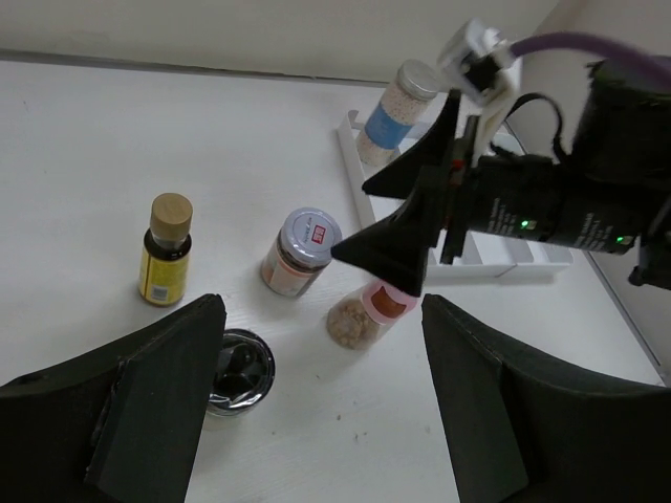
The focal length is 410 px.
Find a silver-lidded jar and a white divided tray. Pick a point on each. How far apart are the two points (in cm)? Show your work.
Silver-lidded jar: pixel (411, 91), depth ≈ 50.5 cm
White divided tray: pixel (490, 256), depth ≈ 62.8 cm
Difference in the image plane ≈ 24.8 cm
Depth difference = 62.8 − 50.5 = 12.3 cm
Distance = √(difference in the image plane² + depth difference²) = √(24.8² + 12.3²) = 27.7 cm
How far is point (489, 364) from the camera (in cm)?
8.9
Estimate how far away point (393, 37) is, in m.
0.676
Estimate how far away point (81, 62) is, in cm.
50.5
